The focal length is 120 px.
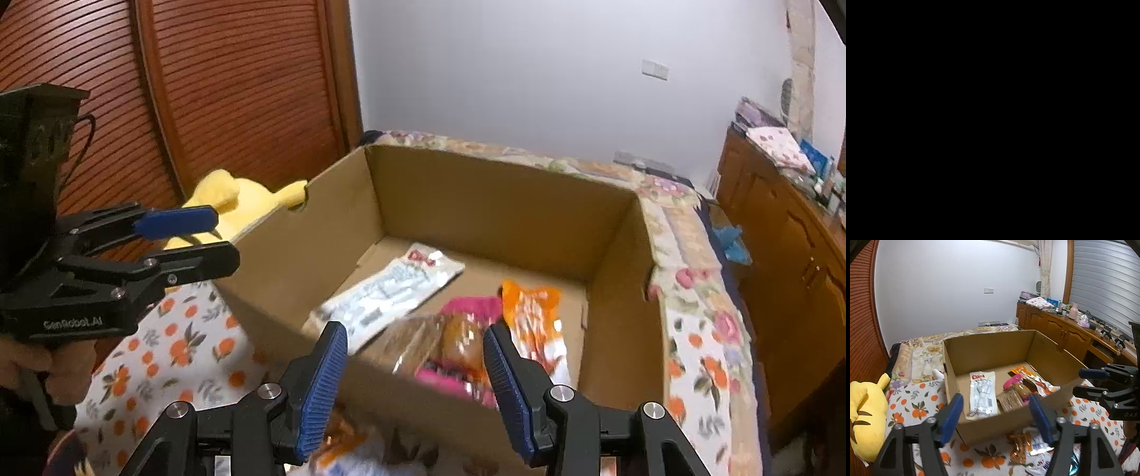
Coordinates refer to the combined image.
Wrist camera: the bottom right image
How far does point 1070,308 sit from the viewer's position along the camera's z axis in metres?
1.476

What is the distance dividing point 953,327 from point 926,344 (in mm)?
974

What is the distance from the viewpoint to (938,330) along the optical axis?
73.47 inches

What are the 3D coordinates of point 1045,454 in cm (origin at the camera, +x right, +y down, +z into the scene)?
(10.4, 19.7, 18.0)

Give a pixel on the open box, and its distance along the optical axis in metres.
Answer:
(994, 423), 0.153 metres

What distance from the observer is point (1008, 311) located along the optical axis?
7.281 feet

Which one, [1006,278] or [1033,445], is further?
[1006,278]

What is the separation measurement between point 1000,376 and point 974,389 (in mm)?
105

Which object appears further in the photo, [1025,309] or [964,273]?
[1025,309]

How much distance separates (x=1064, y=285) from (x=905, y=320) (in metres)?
2.592

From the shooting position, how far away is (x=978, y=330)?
1.382m

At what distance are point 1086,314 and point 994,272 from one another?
5.083 feet

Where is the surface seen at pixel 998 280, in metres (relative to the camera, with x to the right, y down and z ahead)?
(0.061, -1.319, 1.805)

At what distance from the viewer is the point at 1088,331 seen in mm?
1078

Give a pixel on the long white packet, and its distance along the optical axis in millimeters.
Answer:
(982, 393), 292 millimeters

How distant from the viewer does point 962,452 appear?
183 mm

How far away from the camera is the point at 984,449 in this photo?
0.193m

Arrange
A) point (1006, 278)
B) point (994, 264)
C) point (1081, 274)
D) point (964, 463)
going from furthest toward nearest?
point (1006, 278) → point (994, 264) → point (1081, 274) → point (964, 463)

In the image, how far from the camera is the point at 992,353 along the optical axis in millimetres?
381

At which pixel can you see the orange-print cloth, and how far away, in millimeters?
(917,407), 254 millimeters
